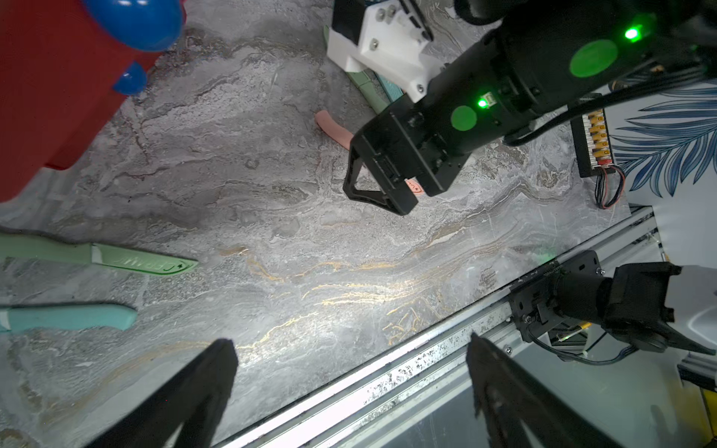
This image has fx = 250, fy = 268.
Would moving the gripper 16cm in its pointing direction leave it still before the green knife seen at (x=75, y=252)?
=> No.
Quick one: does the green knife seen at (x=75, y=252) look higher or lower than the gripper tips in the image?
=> Higher.
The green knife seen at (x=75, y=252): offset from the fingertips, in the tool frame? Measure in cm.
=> Left by 24.7cm, then down by 4.3cm, then forward by 12.2cm.
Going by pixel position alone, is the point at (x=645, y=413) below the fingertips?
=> Yes.
